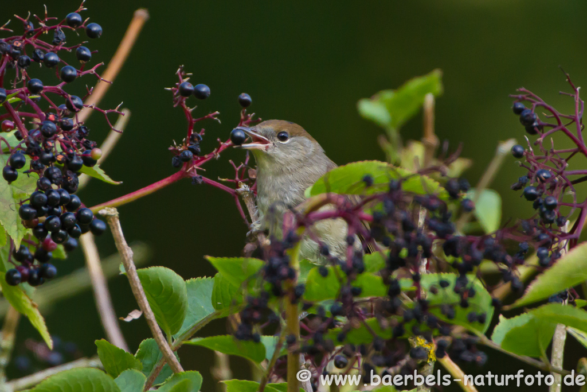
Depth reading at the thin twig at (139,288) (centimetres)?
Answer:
~38.8 cm
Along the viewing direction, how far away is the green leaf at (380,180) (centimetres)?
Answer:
~36.3 cm
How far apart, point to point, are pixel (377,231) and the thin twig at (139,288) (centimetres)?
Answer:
~10.3 cm
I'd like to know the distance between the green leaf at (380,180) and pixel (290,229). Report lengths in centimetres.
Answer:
~4.1 cm
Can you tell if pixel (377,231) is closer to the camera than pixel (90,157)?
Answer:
Yes
